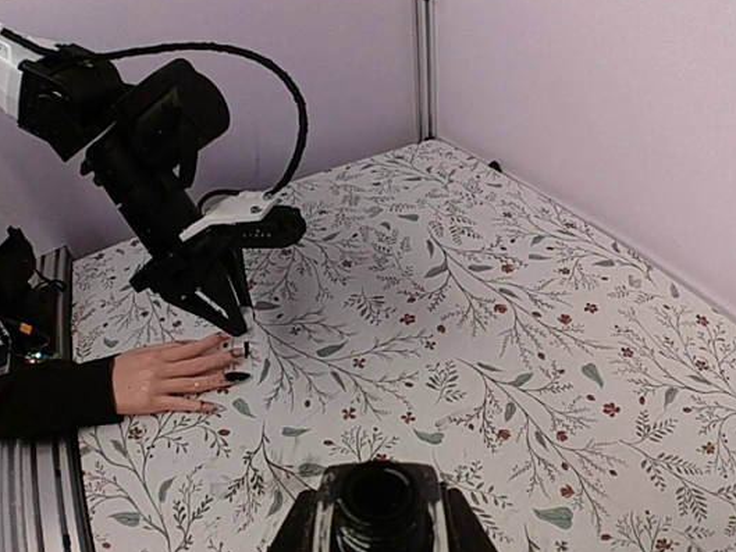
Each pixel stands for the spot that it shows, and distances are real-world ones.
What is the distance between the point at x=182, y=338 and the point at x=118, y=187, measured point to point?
0.228 m

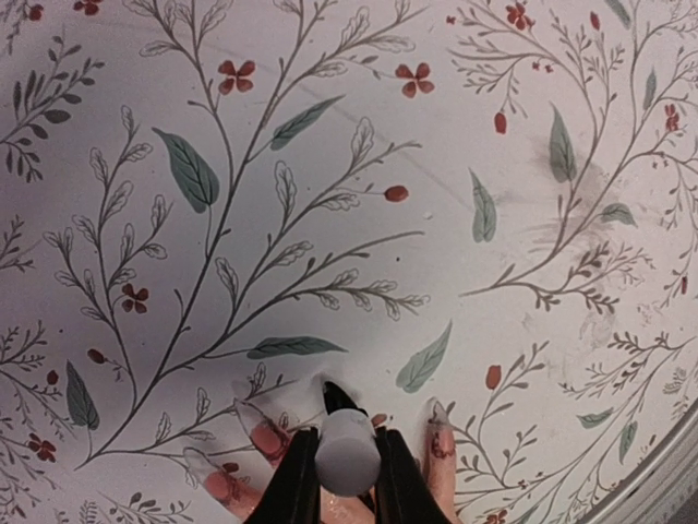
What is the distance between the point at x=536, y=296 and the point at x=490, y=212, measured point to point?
0.041 m

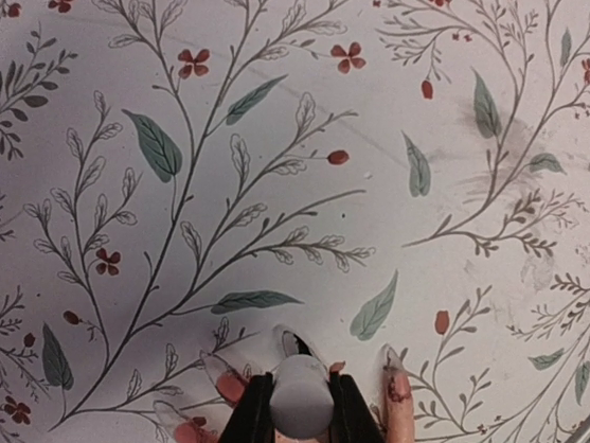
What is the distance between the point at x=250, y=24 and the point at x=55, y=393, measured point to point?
0.190 m

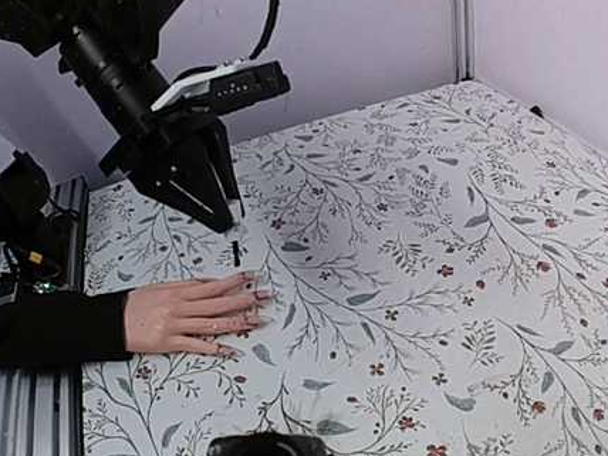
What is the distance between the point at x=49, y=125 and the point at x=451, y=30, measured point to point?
0.730 m

